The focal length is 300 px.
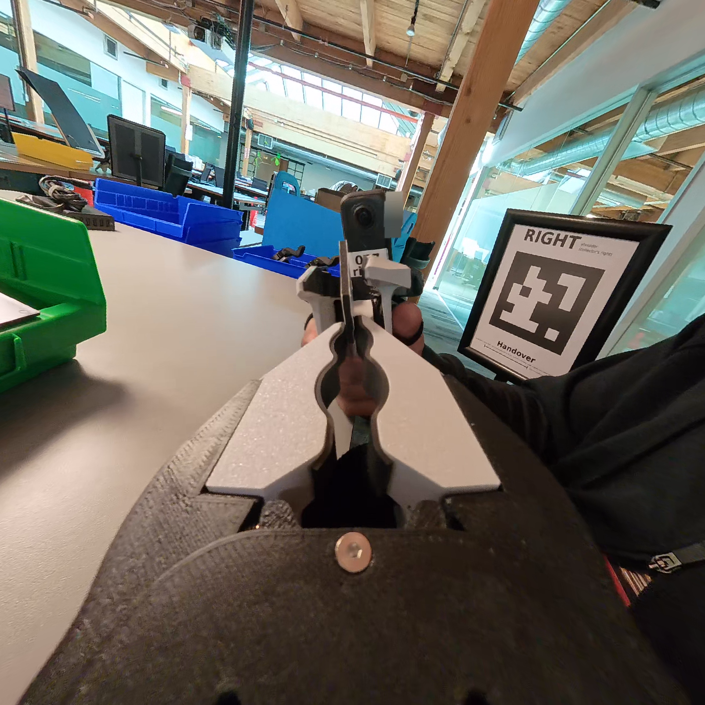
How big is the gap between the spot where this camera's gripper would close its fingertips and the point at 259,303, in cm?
33.5

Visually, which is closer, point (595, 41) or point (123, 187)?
point (123, 187)

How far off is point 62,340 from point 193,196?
4232 millimetres

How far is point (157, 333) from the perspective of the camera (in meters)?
0.296

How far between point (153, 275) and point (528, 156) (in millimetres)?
5149

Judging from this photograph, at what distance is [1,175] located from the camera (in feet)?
4.832

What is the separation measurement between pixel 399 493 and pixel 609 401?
0.373m

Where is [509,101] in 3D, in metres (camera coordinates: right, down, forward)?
(2.540, -4.064, 4.797)

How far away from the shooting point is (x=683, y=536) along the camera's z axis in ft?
0.626

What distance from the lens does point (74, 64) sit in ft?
15.866

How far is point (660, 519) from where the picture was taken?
20.6cm

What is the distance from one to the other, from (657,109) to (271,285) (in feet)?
14.202

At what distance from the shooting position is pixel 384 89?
4.899m

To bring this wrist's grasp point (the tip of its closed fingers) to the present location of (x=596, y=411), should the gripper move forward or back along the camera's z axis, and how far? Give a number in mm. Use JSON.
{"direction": "forward", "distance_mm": 178}

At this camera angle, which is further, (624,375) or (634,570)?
(624,375)

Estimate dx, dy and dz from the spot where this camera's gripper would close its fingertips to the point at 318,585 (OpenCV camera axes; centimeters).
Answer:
(-0.6, 5.3, -10.6)

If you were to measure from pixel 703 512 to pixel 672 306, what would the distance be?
2.087 meters

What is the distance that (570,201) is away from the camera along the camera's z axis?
2.704 meters

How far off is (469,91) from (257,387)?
5.963ft

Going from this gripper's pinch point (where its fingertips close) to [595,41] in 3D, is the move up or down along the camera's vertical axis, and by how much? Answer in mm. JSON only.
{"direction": "up", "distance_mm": 3094}

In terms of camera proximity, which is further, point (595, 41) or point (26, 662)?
point (595, 41)

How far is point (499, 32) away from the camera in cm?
125.2

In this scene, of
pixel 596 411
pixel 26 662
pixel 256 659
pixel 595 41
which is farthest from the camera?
pixel 595 41

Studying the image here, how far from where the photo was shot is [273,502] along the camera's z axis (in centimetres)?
6.1

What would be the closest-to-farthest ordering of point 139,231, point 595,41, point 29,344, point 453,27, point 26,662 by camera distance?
point 26,662, point 29,344, point 139,231, point 595,41, point 453,27

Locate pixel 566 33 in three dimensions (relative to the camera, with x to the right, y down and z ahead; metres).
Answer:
(2.417, -3.608, 3.343)

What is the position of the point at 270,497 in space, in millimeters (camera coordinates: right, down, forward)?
(-17, 31, 63)
